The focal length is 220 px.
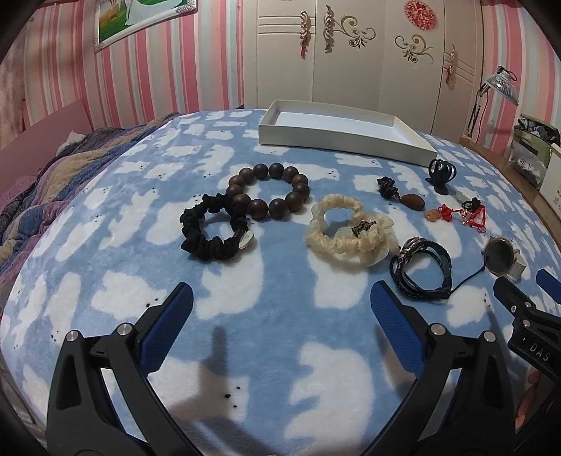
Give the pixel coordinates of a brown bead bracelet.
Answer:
(270, 191)

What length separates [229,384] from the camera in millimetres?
98

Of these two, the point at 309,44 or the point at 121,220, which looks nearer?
the point at 121,220

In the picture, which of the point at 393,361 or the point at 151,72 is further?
the point at 151,72

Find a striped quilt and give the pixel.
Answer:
(53, 182)

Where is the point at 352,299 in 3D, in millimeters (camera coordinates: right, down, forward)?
(53, 55, 146)

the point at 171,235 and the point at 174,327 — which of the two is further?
the point at 171,235

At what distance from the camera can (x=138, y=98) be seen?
1.58 metres

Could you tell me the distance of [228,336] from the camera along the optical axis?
0.402 ft

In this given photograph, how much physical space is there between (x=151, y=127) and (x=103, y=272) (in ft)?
4.60

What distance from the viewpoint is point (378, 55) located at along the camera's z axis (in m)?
0.85

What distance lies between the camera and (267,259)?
0.17m

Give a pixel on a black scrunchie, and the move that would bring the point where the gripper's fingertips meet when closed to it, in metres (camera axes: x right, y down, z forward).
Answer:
(214,228), offset (-0.062, -0.030, 0.066)

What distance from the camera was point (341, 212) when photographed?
22.1 cm

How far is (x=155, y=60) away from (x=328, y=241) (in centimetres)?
228.3

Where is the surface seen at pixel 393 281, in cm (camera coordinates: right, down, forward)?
(9.2, 4.7, 15.4)

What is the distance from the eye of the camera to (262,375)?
0.342 feet

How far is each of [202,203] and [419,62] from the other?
1.42 meters

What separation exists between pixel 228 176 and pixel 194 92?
6.177 ft

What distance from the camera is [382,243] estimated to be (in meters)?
0.16

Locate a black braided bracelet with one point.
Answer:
(421,274)

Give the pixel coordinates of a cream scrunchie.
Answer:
[347, 232]
